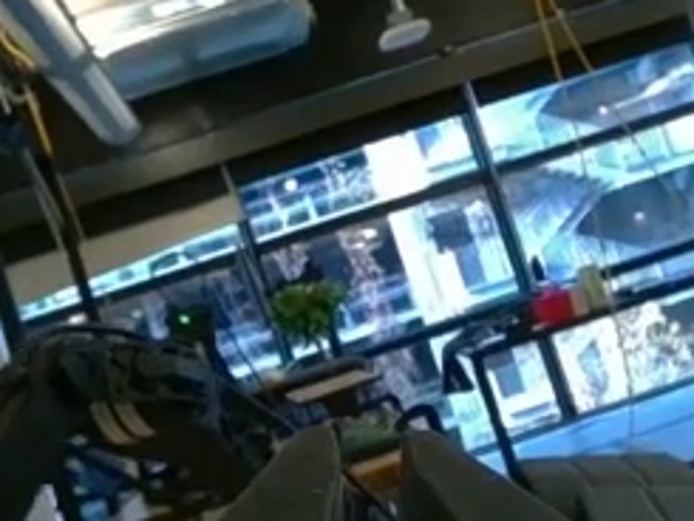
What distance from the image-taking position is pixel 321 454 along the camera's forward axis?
94 mm

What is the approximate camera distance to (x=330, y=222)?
409.7 centimetres

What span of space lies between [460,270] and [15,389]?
146.94 inches

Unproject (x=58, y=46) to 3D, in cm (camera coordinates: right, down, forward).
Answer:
(-94.8, -69.7, 300.8)

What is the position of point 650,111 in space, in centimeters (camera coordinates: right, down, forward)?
(134.9, -65.9, 422.2)

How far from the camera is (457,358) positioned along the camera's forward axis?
388.3 centimetres

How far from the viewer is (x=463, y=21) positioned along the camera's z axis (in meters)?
4.149

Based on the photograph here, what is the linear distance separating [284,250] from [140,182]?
0.700 m

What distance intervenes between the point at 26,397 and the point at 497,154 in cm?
385.6

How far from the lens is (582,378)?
3.904 m

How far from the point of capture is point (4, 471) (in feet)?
1.326

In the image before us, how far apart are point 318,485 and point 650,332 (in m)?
4.068

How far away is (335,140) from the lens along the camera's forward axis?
4.139 meters

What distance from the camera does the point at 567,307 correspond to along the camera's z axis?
3.893m

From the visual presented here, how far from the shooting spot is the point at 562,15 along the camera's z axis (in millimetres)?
4170

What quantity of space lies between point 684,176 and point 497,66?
0.968m

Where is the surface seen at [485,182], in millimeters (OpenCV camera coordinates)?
(611, -341, 4162)
